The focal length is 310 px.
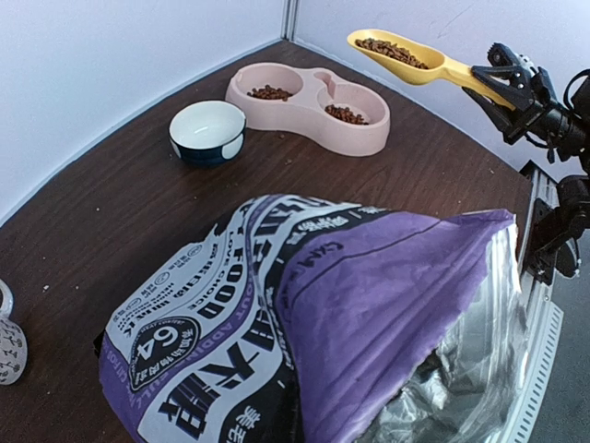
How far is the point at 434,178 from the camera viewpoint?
0.505m

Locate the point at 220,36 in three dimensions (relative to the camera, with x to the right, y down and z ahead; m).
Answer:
(-0.181, -0.427, 0.576)

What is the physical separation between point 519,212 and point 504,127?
26.3 cm

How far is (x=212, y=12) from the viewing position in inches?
20.20

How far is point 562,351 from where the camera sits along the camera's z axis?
35.7 cm

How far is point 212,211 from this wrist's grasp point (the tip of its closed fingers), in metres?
0.353

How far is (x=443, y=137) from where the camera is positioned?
574mm

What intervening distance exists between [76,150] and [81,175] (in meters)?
0.075

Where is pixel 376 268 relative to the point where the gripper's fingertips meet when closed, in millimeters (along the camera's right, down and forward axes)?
(22, -41, 2)

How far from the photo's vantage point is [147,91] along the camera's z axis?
0.516 meters

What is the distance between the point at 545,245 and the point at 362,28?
0.620 m

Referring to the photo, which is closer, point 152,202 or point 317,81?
point 152,202

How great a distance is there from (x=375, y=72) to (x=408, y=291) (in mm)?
760

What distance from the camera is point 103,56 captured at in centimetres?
38.9

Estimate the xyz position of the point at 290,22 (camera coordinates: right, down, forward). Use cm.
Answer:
(-3.3, -55.9, 70.7)

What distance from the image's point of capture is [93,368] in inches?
11.14

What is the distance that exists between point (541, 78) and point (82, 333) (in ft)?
2.084

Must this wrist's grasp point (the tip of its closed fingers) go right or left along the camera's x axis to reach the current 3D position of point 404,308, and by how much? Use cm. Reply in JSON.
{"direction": "right", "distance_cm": 2.6}

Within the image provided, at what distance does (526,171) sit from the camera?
1.983 ft

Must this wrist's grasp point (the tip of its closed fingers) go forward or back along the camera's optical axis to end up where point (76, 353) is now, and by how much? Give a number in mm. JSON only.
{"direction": "forward", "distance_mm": 193}

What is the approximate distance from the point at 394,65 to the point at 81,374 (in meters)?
0.510

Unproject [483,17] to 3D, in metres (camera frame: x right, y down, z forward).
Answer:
(0.362, -0.428, 0.447)

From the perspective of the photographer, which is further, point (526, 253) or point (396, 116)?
point (396, 116)

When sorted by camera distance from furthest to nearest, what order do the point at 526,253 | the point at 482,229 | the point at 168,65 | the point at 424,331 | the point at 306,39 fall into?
the point at 306,39 > the point at 168,65 > the point at 526,253 > the point at 482,229 > the point at 424,331

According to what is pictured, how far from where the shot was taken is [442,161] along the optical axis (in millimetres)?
531

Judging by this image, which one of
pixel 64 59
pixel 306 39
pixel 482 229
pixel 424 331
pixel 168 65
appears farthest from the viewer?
pixel 306 39

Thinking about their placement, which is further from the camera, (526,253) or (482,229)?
(526,253)
